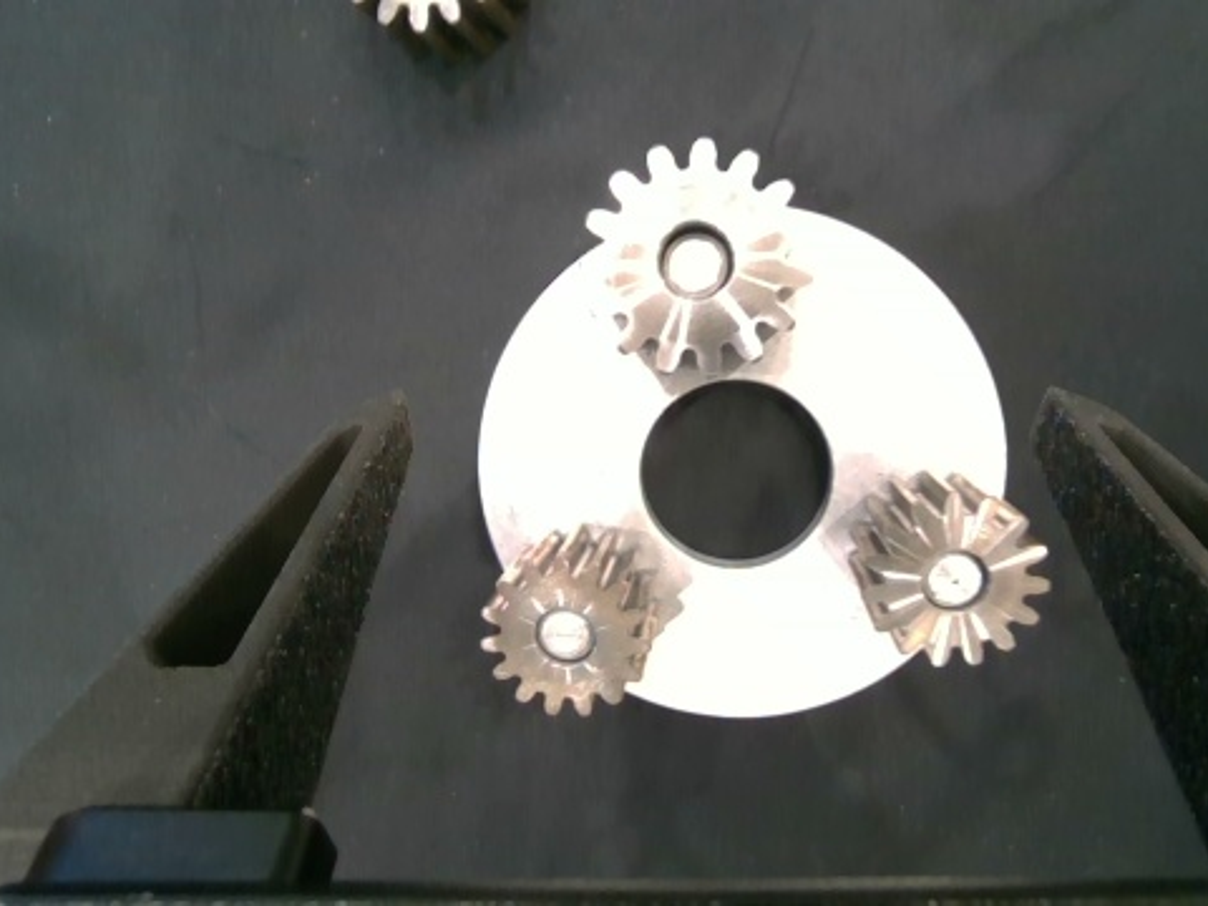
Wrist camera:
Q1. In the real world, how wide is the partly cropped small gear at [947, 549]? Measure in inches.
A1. The real-world width of the partly cropped small gear at [947, 549] is close to 1.7 inches.

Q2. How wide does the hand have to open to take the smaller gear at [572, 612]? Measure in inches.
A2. The width across the smaller gear at [572, 612] works out to 1.6 inches.

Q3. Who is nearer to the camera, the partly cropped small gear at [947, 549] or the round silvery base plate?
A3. Depth-wise, of the partly cropped small gear at [947, 549] and the round silvery base plate, the nearer is the partly cropped small gear.

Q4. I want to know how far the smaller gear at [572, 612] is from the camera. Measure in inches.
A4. The camera sees the smaller gear at [572, 612] at a depth of 7.6 inches.

